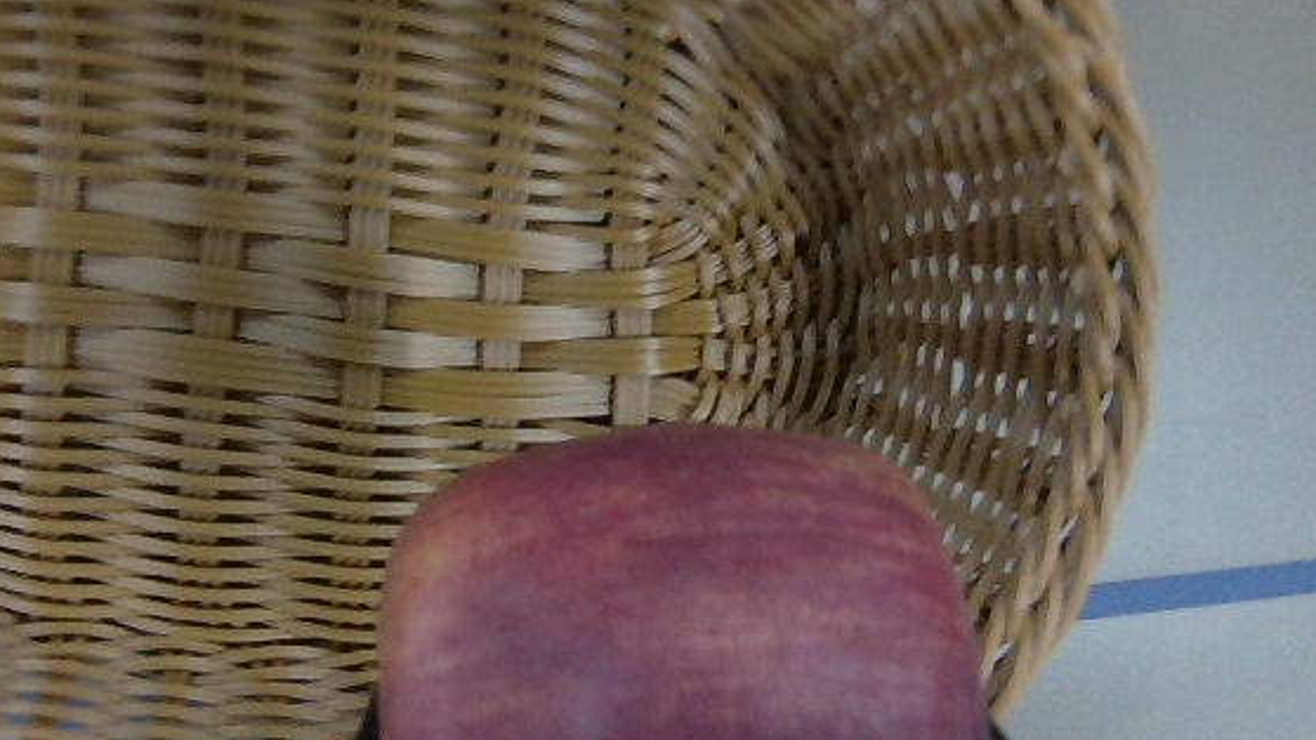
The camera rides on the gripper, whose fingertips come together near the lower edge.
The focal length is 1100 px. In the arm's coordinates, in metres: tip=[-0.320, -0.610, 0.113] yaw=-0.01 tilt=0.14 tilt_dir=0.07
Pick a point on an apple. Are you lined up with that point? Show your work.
Apple: pixel (682, 663)
Going straight down, the gripper lands at: (570, 526)
Gap right in the picture ≈ -0.001 m
Gap up in the picture ≈ 0.018 m, ignoring height (the point only appears below the landing spot because of the viewpoint)
Picture right, in the arm's axes = (cos(yaw), sin(yaw)) = (cos(-0.01), sin(-0.01)) = (1.000, -0.010)
Picture up, in the arm's axes = (-sin(yaw), cos(yaw)) = (0.010, 1.000)
Move = gap right · picture right + gap up · picture up = -0.001 · (1.000, -0.010) + 0.018 · (0.010, 1.000) = (-0.001, 0.018) m
New position = tip + move = (-0.320, -0.610) + (-0.001, 0.018) = (-0.321, -0.592) m
Length of the move = √((-0.001)² + 0.018²) = 0.018 m
Lined up (within 0.02 m)? 0.018 < 0.02, so yes
